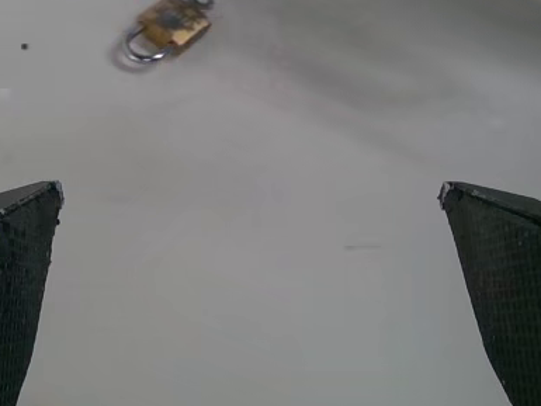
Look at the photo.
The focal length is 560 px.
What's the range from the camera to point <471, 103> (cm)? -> 25.4 cm
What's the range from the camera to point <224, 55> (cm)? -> 23.0 cm
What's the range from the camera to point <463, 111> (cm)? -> 24.9 cm
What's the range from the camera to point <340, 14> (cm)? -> 26.0 cm
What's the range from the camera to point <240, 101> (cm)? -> 21.9 cm
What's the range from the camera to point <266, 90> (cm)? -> 22.6 cm
